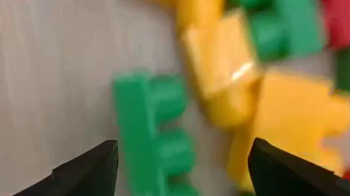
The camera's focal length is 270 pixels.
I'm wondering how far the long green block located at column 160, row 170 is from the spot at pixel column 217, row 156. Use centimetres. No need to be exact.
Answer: about 5 centimetres
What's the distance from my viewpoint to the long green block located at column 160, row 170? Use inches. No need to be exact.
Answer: about 6 inches
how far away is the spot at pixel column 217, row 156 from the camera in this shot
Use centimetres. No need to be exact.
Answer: about 19 centimetres
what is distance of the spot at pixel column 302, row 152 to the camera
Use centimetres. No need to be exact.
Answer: about 16 centimetres
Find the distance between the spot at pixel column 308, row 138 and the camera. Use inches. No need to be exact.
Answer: about 6 inches
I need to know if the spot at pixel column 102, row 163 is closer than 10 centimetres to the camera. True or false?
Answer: true
